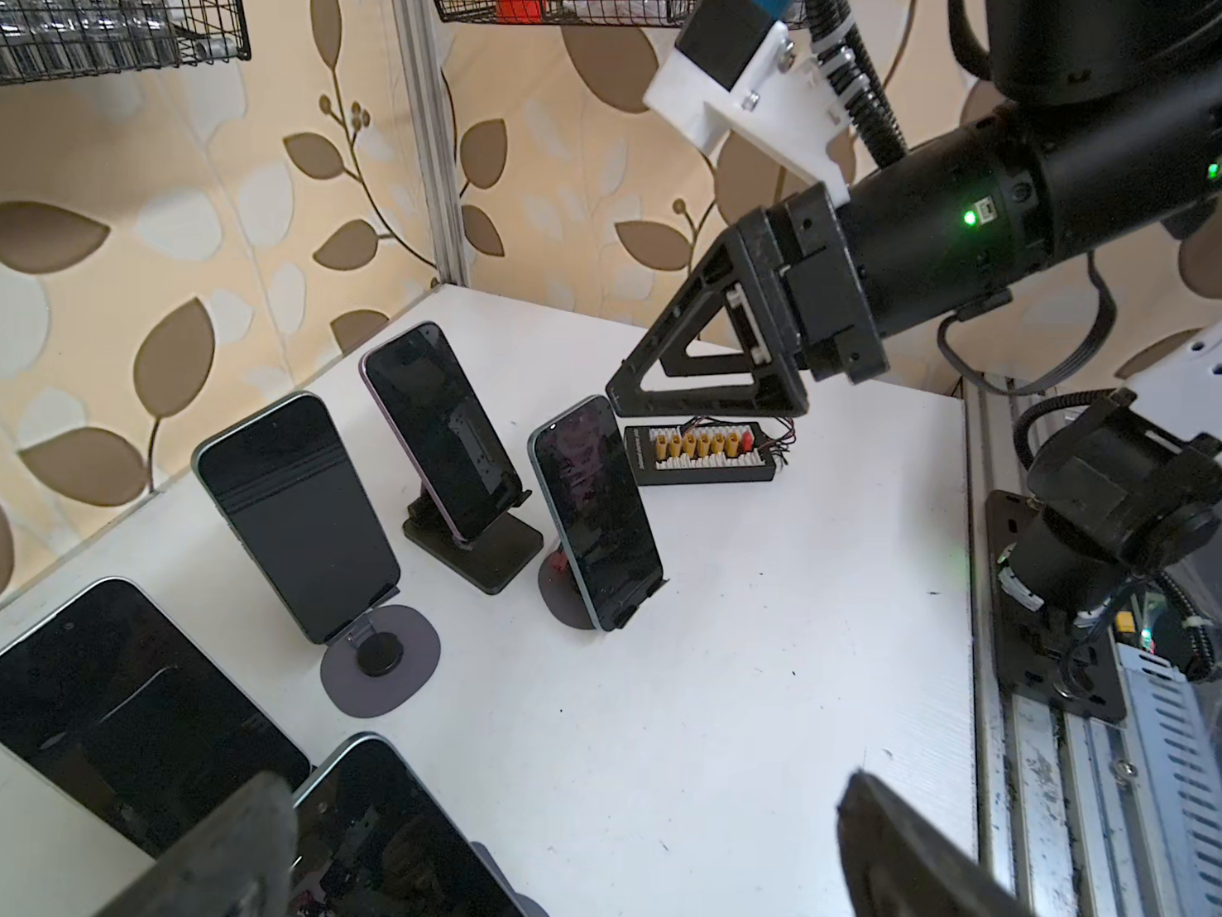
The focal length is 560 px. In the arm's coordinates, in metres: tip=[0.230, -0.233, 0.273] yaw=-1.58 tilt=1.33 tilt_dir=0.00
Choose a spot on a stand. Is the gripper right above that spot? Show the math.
Stand: pixel (380, 661)
Spot straight below the gripper: below the picture
Gap right in the picture ≈ -0.146 m
Gap up in the picture ≈ 0.195 m
Picture right, in the arm's axes = (cos(yaw), sin(yaw)) = (cos(-1.58), sin(-1.58)) = (-0.009, -1.000)
Picture up, in the arm's axes = (-sin(yaw), cos(yaw)) = (1.000, -0.009)
Move = gap right · picture right + gap up · picture up = -0.146 · (-0.009, -1.000) + 0.195 · (1.000, -0.009) = (0.196, 0.144) m
New position = tip + move = (0.230, -0.233) + (0.196, 0.144) = (0.426, -0.089) m
Distance to move = √(0.196² + 0.144²) = 0.243 m
Lined up (within 0.02 m)? 0.243 ≥ 0.02, so no
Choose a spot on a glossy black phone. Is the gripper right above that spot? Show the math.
Glossy black phone: pixel (103, 695)
Spot straight below the gripper: below the picture
Gap right in the picture ≈ -0.214 m
Gap up in the picture ≈ 0.098 m
Picture right, in the arm's axes = (cos(yaw), sin(yaw)) = (cos(-1.58), sin(-1.58)) = (-0.009, -1.000)
Picture up, in the arm's axes = (-sin(yaw), cos(yaw)) = (1.000, -0.009)
Move = gap right · picture right + gap up · picture up = -0.214 · (-0.009, -1.000) + 0.098 · (1.000, -0.009) = (0.100, 0.213) m
New position = tip + move = (0.230, -0.233) + (0.100, 0.213) = (0.330, -0.020) m
Distance to move = √(0.100² + 0.213²) = 0.235 m
Lined up (within 0.02 m)? 0.235 ≥ 0.02, so no
